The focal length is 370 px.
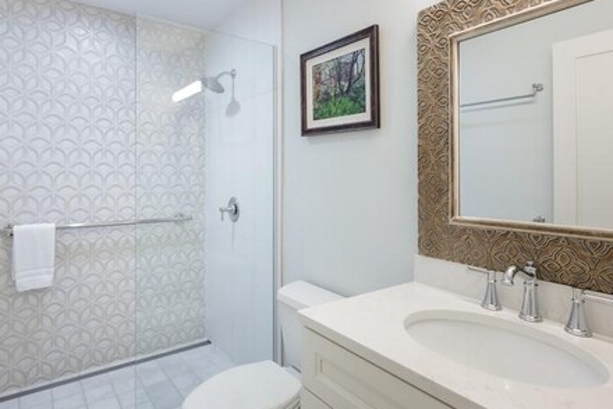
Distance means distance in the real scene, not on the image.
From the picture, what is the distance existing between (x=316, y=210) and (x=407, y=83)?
75cm

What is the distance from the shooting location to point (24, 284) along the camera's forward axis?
2087 mm

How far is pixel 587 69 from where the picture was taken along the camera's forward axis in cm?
100

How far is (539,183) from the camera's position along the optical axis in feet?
3.60

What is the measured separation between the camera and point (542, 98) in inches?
42.5

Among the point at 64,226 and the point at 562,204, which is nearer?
the point at 562,204

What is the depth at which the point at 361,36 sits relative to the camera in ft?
5.03

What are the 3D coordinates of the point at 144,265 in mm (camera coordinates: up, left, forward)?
(-346, 937, 2080)

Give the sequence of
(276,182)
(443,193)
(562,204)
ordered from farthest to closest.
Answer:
(276,182)
(443,193)
(562,204)

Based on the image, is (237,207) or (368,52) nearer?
(368,52)

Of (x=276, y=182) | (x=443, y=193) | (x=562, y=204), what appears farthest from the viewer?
(x=276, y=182)

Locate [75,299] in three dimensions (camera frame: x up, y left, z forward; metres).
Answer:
(-0.61, 1.51, 2.35)

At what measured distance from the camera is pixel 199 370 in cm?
214

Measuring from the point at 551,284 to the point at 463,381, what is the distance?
484 millimetres

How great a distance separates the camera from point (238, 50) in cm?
204

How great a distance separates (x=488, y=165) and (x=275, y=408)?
1143mm

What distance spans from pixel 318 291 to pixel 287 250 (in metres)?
0.37

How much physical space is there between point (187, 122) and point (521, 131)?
5.45 feet

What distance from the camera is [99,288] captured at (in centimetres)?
243

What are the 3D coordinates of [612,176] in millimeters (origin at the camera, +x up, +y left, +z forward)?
(75, -773, 973)

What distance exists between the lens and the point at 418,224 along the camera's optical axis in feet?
4.52

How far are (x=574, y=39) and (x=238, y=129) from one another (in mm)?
1584
